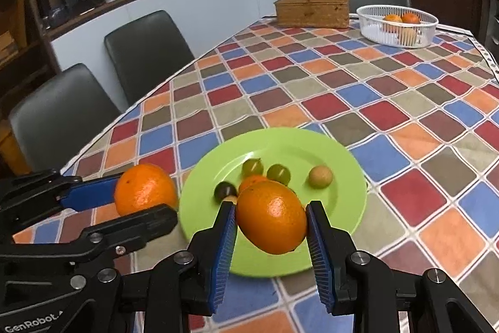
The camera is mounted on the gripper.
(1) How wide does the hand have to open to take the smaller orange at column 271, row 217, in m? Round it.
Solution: To grasp the smaller orange at column 271, row 217, the gripper must open about 0.03 m.
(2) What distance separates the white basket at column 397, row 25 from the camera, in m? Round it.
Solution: Along the camera's viewing axis, the white basket at column 397, row 25 is 0.58 m out.
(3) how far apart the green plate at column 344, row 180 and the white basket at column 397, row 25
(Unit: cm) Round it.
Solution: The distance separating the green plate at column 344, row 180 and the white basket at column 397, row 25 is roughly 50 cm.
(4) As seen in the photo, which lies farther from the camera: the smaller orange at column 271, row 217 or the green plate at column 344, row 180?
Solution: Of the two, the smaller orange at column 271, row 217 and the green plate at column 344, row 180, the farther is the green plate.
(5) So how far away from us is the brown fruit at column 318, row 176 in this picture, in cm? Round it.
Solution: The brown fruit at column 318, row 176 appears at a camera distance of 30 cm.
